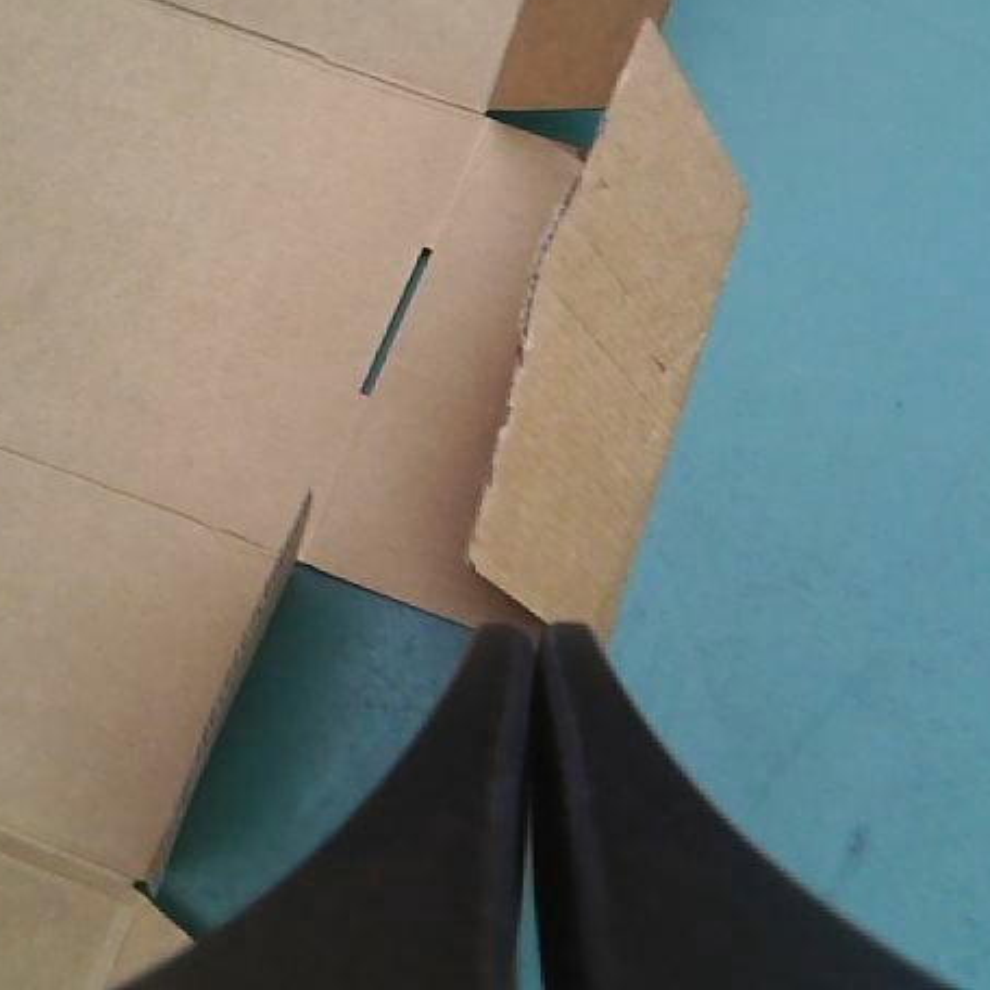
**Question:** Please report the distance between the lens and the box at (187, 231).
[1] 22.3 in [2] 33.3 in [3] 15.0 in [4] 49.7 in
**Answer:** [3]

**Question:** how do i move the hand so it points straight at the box at (187, 231), left/right and up/down
[1] left 4.7 in, up 0.0 in [2] right 4.7 in, up 0.0 in
**Answer:** [1]

